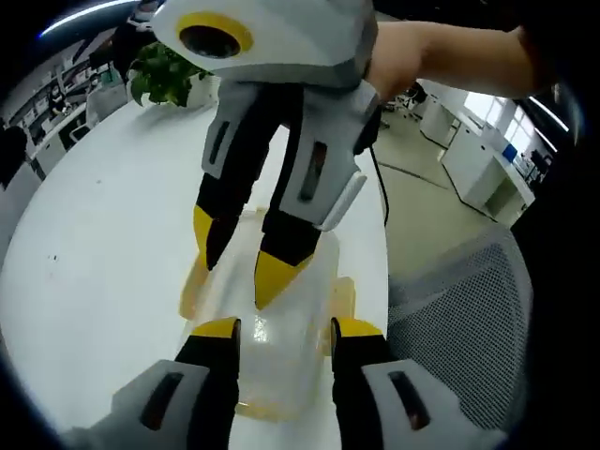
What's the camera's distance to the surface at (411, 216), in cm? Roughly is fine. Close to 155 cm.
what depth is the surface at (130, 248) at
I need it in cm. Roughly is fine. Roughly 22 cm from the viewpoint.
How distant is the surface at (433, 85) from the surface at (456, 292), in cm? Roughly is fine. ~396 cm
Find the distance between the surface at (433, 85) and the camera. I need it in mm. It's about 2161 mm away.
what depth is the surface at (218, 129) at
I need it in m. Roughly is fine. Roughly 0.10 m from the viewpoint.
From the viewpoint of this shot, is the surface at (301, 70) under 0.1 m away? Yes.
